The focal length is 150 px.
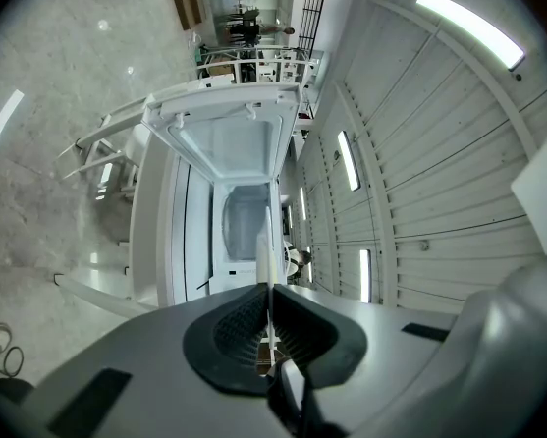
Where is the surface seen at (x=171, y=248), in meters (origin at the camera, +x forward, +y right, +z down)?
(0.266, -0.210, 0.064)

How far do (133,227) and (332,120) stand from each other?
402.8 cm

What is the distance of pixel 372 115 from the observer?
1.86m

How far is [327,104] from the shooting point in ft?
9.39

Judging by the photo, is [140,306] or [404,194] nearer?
[140,306]

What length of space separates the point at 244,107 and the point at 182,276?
353 mm

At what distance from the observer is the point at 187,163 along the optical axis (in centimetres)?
32.8

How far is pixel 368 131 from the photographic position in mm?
2050

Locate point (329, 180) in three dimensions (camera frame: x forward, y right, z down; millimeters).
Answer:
(3728, 1488, -1020)

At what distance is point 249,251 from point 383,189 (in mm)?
2230

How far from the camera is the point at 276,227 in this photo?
47.8cm

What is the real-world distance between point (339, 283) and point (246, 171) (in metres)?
3.86

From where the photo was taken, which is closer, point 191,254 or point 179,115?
point 179,115

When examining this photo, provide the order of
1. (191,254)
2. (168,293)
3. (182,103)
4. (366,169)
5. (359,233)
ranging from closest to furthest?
(182,103) → (168,293) → (191,254) → (366,169) → (359,233)

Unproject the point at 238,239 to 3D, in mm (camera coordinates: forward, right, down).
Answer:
(726, -177, 102)

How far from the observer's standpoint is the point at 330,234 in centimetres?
362.9

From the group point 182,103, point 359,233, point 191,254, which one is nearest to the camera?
point 182,103

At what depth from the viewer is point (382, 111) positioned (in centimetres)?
163.8

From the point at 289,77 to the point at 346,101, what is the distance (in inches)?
46.28

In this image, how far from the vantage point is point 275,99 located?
163 mm

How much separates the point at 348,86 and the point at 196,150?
3.62 meters

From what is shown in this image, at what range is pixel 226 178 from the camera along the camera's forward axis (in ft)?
1.52

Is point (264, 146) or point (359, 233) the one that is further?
point (359, 233)
